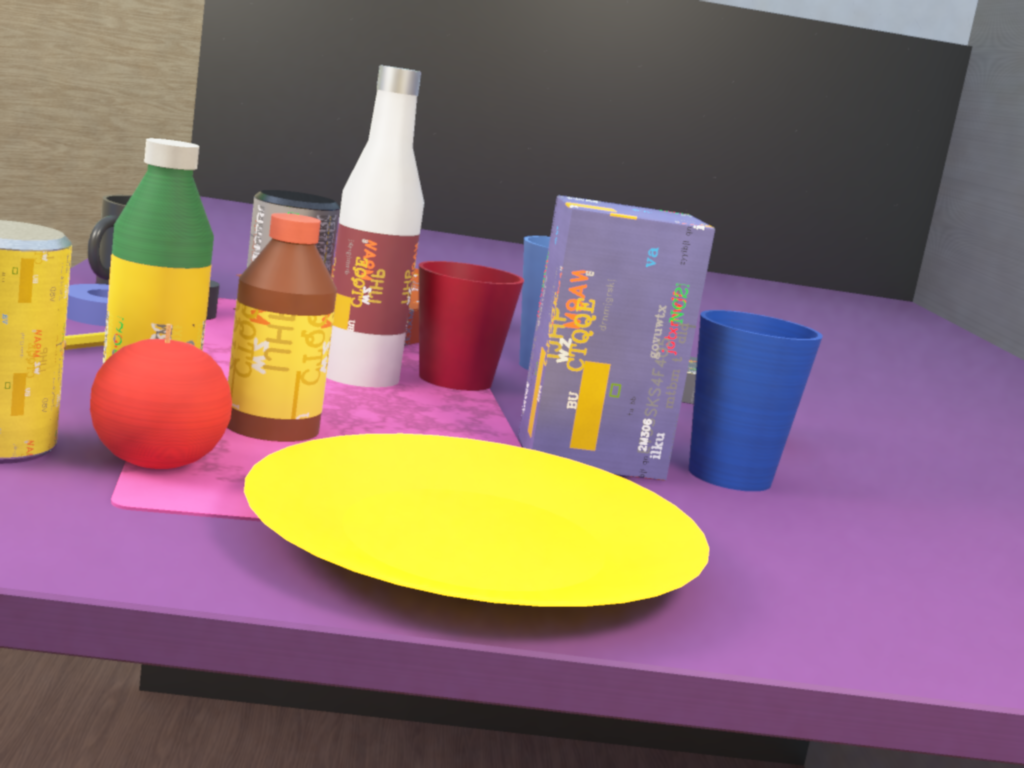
Query: Where along the depth axis is the plate at (476, 519), counting from the camera?
Result: 707 mm.
Query: Figure out whether the point at (701, 239) or the cup at (464, 322) is nearer the camera.
Result: The point at (701, 239).
Query: What distance is the box at (614, 335) from the camera at?
Result: 817 mm.
Query: I'd like the distance from the camera to the bottle at (161, 254).
Result: 746 mm.
Query: Tell me whether the point at (866, 621) is closer to the camera than the point at (745, 78). Return a boolean.
Result: True
Query: Camera-to-point at (94, 47) range?
Result: 4242 mm.
